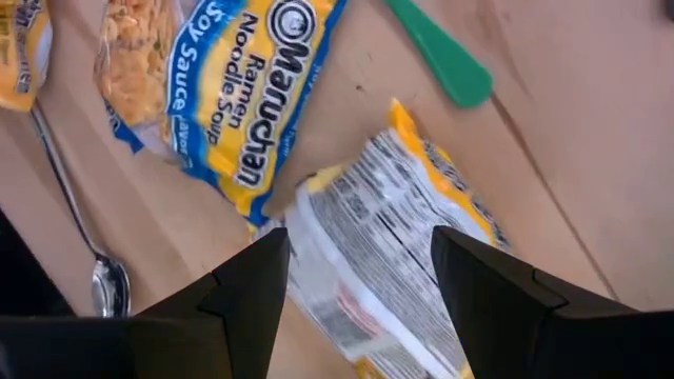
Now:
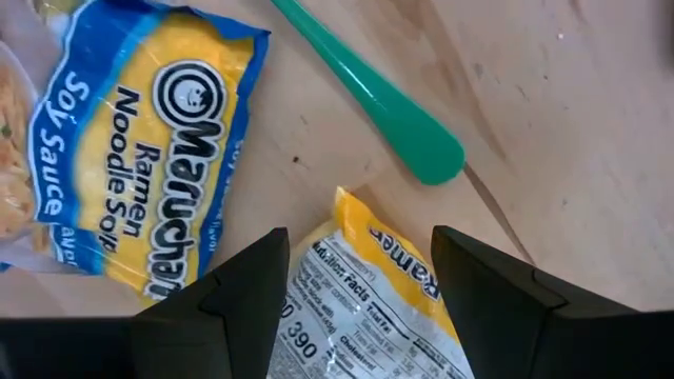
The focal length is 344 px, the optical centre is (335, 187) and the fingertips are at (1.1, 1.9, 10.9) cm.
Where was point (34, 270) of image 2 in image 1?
[157, 153]
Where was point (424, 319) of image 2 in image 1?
[453, 205]
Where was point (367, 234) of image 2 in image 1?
[413, 135]
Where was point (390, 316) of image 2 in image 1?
[426, 196]
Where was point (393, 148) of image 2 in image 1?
[437, 79]
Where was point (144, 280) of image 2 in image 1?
[234, 169]
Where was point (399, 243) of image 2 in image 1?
[435, 150]
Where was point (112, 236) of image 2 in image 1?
[217, 130]
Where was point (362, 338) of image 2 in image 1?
[404, 207]
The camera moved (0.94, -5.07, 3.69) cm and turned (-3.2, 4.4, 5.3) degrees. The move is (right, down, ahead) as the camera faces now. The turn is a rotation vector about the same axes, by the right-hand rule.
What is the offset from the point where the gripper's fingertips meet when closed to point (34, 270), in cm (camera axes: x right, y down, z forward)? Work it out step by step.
Same point in image 1: (157, 153)
Lens distortion: small
Without the rotation = (157, 153) rotated by (3.2, -4.4, -5.3) degrees = (117, 150)
Disparity in y = 150 - 270 = -120 px
Pixels from centre = 150 - 187 = -37 px
Depth = (focal length * move down - pixels from centre * move ahead) / disparity = (344 * (-5.07) - (-37) * 3.69) / (-120) = (-1744.08 - (-136.53)) / (-120) = -1607.55 / (-120) = 13.4 cm
Right of the camera ~ -11.9 cm
Down from the camera ~ 3.3 cm
Offset = (right, down, depth) - fingertips = (-11.9, 3.3, 13.4) - (1.1, 1.9, 10.9) = (-13.0, 1.4, 2.5) cm
Would closing now pinch that exact spot? no
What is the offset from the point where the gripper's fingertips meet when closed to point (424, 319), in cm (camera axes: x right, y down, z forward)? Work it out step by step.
Same point in image 1: (453, 205)
Lens distortion: small
Without the rotation = (453, 205) rotated by (3.2, -4.4, -5.3) degrees = (424, 176)
Disparity in y = 176 - 319 = -143 px
Pixels from centre = 176 - 187 = -11 px
Depth = (focal length * move down - pixels from centre * move ahead) / disparity = (344 * (-5.07) - (-11) * 3.69) / (-143) = (-1744.08 - (-40.59)) / (-143) = -1703.49 / (-143) = 11.9 cm
Right of the camera = (x - centre x) * depth / focal length = (424 - 335) * 11.9 / 344 = 3.1 cm
Down from the camera = (y - centre y) * depth / focal length = (319 - 187) * 11.9 / 344 = 4.6 cm
Offset = (right, down, depth) - fingertips = (3.1, 4.6, 11.9) - (1.1, 1.9, 10.9) = (2.0, 2.7, 1.0) cm
Would closing now pinch that exact spot? no
